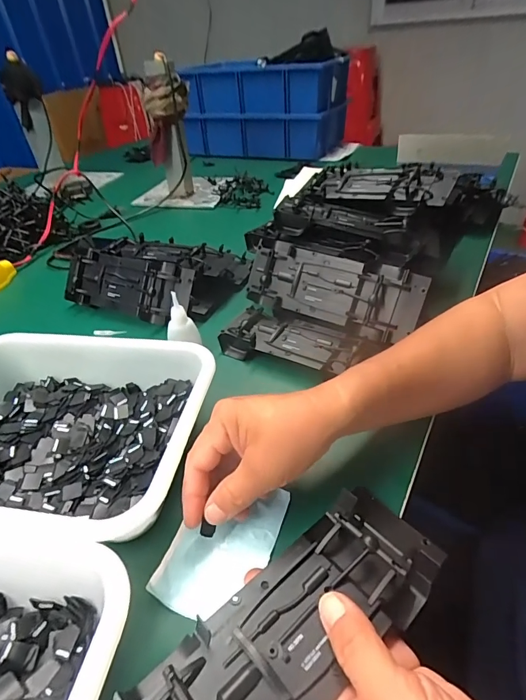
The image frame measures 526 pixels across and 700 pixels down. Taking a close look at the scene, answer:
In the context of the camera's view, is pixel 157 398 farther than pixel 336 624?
Yes

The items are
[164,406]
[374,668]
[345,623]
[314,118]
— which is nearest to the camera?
[374,668]

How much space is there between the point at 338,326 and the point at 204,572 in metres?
0.268

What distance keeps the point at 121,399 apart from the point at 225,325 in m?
0.152

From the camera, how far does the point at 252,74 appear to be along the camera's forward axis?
1.030 metres

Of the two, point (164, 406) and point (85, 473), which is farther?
point (164, 406)

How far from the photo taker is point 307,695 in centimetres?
18.8

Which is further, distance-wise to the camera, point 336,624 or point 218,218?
point 218,218

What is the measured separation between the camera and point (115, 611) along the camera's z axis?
20.5cm

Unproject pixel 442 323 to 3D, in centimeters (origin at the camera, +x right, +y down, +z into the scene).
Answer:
(15.1, -2.2, 33.3)

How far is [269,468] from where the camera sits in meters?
0.250

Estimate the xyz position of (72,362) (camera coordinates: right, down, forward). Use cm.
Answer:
(-19.0, 1.3, 39.5)

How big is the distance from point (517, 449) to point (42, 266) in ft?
2.955

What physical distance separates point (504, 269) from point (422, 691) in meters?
1.600

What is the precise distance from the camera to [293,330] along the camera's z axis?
0.443 metres

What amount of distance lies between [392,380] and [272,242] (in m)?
0.251

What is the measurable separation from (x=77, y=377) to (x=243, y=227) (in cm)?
53.2

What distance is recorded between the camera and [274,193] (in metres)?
0.887

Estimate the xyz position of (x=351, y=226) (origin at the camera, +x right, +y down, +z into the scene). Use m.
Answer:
(0.103, -0.144, 0.461)

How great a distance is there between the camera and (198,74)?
41.79 inches

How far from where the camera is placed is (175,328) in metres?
0.420

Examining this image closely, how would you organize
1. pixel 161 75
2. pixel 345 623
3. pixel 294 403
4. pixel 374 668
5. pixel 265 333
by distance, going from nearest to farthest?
pixel 374 668 < pixel 345 623 < pixel 294 403 < pixel 265 333 < pixel 161 75

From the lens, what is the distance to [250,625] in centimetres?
21.1
